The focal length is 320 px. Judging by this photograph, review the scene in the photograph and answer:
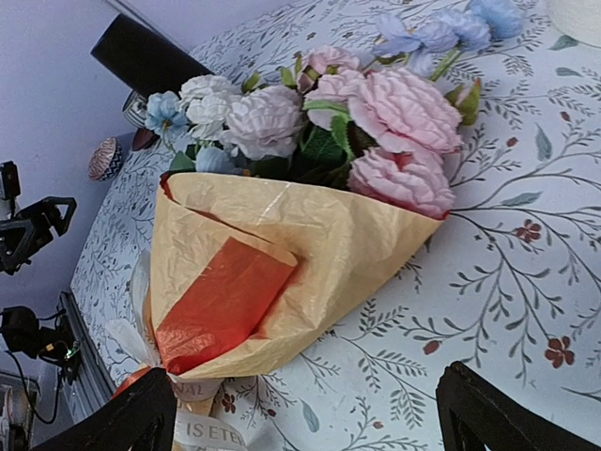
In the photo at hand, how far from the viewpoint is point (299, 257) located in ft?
0.589

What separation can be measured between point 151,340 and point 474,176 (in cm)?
28.2

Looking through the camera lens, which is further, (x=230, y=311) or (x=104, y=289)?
(x=104, y=289)

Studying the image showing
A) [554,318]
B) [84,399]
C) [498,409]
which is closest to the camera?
[498,409]

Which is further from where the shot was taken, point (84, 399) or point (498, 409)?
point (84, 399)

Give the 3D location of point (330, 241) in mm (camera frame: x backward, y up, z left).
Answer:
(-169, -9, -15)

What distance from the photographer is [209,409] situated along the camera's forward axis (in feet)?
0.759

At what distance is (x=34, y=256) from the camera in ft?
1.987

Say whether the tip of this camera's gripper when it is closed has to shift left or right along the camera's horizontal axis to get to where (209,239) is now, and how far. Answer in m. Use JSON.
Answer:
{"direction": "left", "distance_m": 0.054}

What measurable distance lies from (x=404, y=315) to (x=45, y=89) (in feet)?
2.824

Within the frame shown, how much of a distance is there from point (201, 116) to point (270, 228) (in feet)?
0.575

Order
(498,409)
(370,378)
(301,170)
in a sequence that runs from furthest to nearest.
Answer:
(301,170)
(370,378)
(498,409)

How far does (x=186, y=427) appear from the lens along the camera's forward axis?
17.5cm

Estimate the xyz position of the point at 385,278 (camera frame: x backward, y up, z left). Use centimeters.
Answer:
(-17.6, -3.1, -4.7)

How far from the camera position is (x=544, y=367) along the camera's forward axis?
12.9 centimetres

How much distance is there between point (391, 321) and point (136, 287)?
0.239 metres

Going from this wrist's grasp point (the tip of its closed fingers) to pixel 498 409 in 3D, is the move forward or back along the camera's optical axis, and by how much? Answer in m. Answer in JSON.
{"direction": "back", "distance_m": 0.033}

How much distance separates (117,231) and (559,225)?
0.631 m

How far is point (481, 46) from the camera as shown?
18.9 centimetres

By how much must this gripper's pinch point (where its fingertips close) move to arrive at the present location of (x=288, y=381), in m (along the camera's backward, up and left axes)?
(-0.127, -0.067, 0.011)

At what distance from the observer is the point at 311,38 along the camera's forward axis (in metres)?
0.400

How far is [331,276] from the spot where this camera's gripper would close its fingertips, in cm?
8.1

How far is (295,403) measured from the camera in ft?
0.686

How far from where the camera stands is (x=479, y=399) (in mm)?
70

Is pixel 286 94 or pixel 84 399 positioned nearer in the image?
pixel 286 94

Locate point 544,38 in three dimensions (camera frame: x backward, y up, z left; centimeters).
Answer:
(-19.4, 16.4, -21.5)

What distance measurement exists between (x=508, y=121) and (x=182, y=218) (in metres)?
0.243
